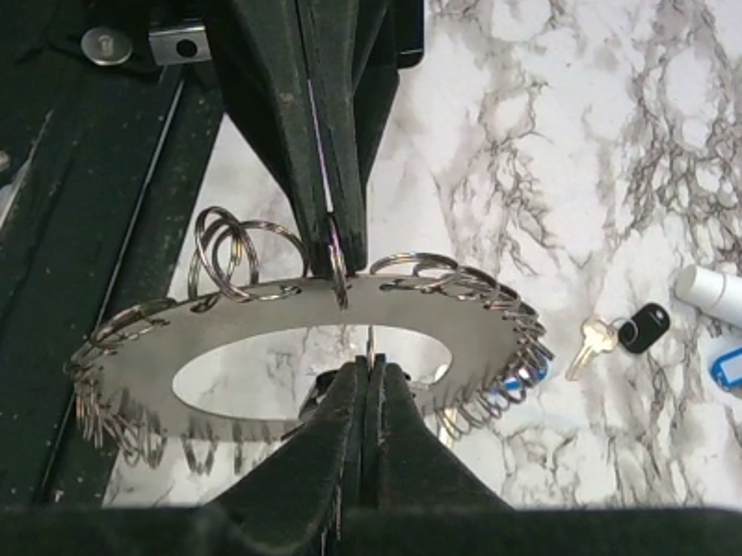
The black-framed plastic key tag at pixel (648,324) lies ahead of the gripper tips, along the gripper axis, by 20.6 centimeters.
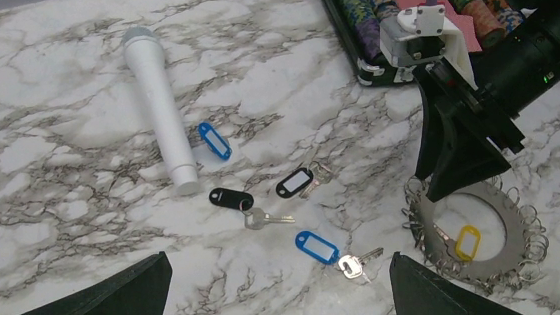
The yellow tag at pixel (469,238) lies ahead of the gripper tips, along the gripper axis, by 17.7 centimeters.
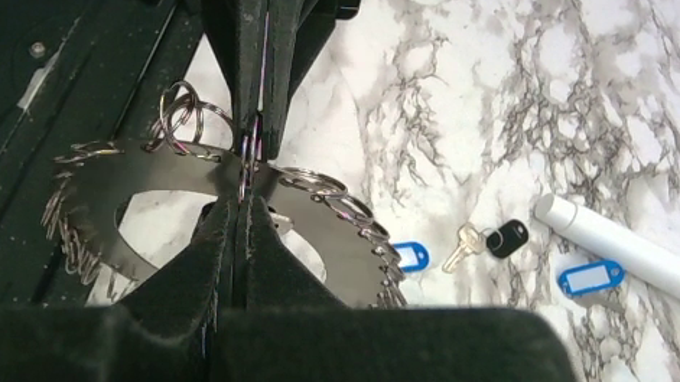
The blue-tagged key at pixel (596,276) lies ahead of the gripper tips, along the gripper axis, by 12.2 centimeters.
